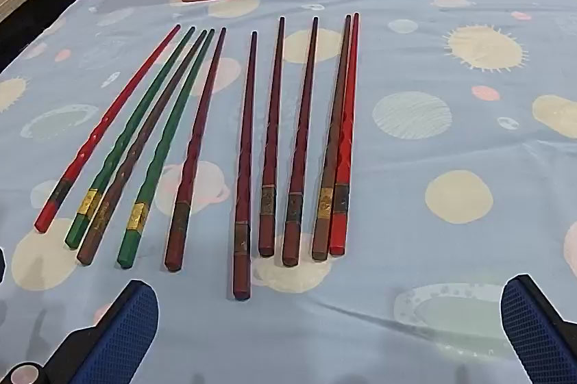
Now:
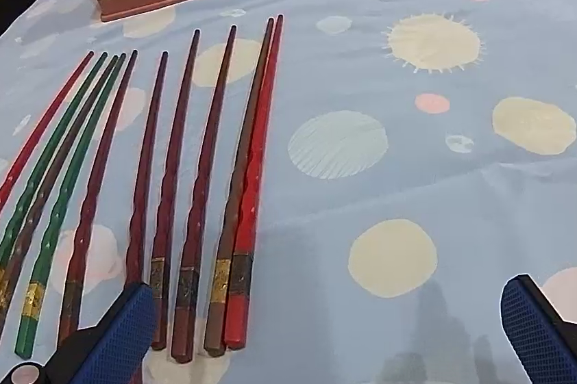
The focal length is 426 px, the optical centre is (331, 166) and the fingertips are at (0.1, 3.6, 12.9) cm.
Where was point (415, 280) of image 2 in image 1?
[477, 213]
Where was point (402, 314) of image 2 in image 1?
[468, 235]
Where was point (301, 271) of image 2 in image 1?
[389, 201]
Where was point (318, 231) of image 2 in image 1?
[400, 174]
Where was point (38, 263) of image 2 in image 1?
[144, 187]
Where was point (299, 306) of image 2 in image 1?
[388, 226]
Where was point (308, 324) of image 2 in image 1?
[396, 239]
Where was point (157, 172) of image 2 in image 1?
[259, 123]
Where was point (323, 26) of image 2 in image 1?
[393, 26]
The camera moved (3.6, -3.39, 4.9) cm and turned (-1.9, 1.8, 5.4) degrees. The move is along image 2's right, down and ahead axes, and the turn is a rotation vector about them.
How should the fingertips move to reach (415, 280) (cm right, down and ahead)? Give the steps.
In image 1: (477, 213)
Lens distortion: small
Corrected for the turn = (477, 213) rotated by (1.9, -1.8, -5.4) degrees = (465, 185)
Shift in y = 185 − 280 = -95 px
Pixels from centre = 185 − 166 = 19 px
Depth = (focal length × move down − pixels from centre × move ahead) / shift = (426 × (-3.39) − 19 × 4.9) / (-95) = (-1444.14 − 93.1) / (-95) = -1537.24 / (-95) = 16.2 cm
Right of the camera ≈ 3.3 cm
Down from the camera ≈ 4.5 cm
Offset = (right, down, depth) − fingertips = (3.3, 4.5, 16.2) − (0.1, 3.6, 12.9) = (3.2, 0.9, 3.3) cm
Would closing now pinch that exact spot? no
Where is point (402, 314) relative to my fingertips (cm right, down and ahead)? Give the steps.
In image 1: (468, 235)
Lens distortion: small
Corrected for the turn = (468, 235) rotated by (1.9, -1.8, -5.4) degrees = (458, 208)
Shift in y = 208 − 314 = -106 px
Pixels from centre = 208 − 166 = 42 px
Depth = (focal length × move down − pixels from centre × move ahead) / shift = (426 × (-3.39) − 42 × 4.9) / (-106) = (-1444.14 − 205.8) / (-106) = -1649.94 / (-106) = 15.6 cm
Right of the camera ≈ 2.7 cm
Down from the camera ≈ 5.7 cm
Offset = (right, down, depth) − fingertips = (2.7, 5.7, 15.6) − (0.1, 3.6, 12.9) = (2.6, 2.1, 2.7) cm
Would closing now pinch that exact spot? no
